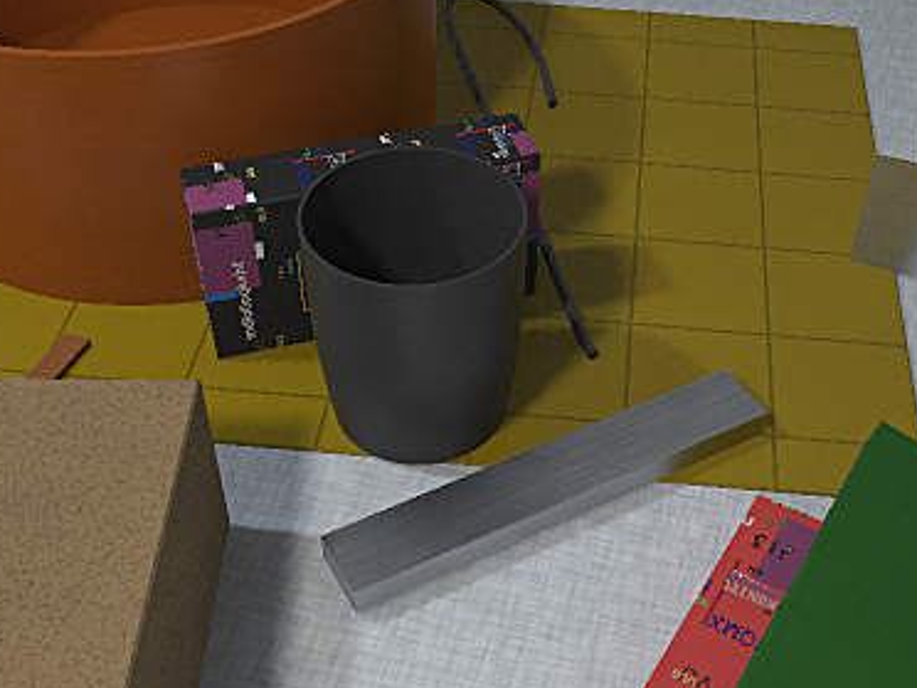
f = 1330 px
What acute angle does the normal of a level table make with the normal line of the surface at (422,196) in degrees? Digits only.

89

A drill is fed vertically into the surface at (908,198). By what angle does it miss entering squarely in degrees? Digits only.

90

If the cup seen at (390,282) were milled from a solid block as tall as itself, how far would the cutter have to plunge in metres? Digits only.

0.08

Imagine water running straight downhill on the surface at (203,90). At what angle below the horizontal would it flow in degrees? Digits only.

89

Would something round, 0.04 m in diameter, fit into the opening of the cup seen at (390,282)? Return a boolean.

True

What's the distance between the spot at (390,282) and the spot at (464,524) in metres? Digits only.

0.09

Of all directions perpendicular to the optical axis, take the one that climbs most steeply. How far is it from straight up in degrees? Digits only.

43

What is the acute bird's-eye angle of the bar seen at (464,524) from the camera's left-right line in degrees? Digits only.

28

